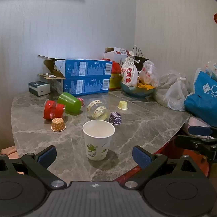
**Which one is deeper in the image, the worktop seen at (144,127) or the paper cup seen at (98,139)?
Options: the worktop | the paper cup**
the worktop

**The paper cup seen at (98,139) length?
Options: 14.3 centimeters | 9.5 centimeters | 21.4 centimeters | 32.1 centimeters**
9.5 centimeters

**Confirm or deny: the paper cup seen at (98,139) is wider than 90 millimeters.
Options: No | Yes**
No

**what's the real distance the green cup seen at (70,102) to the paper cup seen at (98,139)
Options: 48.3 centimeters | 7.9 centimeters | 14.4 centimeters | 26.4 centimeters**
26.4 centimeters

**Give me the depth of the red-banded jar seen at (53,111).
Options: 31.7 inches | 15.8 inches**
15.8 inches

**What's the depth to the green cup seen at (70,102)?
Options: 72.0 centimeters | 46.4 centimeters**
46.4 centimeters

